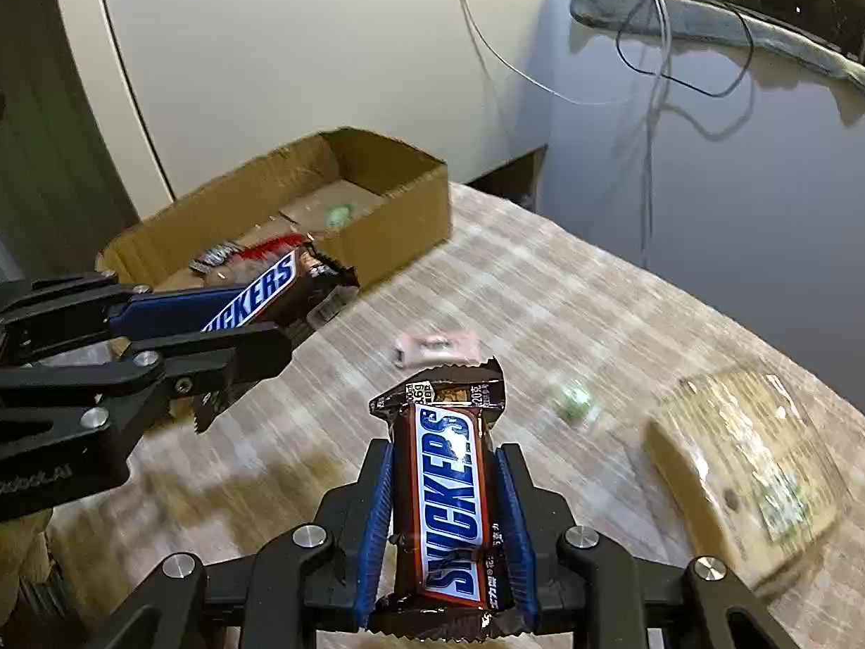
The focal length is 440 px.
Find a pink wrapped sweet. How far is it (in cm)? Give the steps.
Location: (436, 348)
Endpoints: (394, 352), (479, 347)
Size in the image = √((479 − 394)² + (352 − 347)²) = 85 px
Physical size ≈ 5.1 cm
Distance from the camera = focal length × physical size ÷ size in the image = 440 × 5.1 ÷ 85 = 26.4 cm
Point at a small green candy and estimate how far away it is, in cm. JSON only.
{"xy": [572, 402], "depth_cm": 22.7}
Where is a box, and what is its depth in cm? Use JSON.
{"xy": [393, 231], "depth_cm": 28.4}
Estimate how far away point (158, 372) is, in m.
0.099
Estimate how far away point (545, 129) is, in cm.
70.3
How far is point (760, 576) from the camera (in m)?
0.127
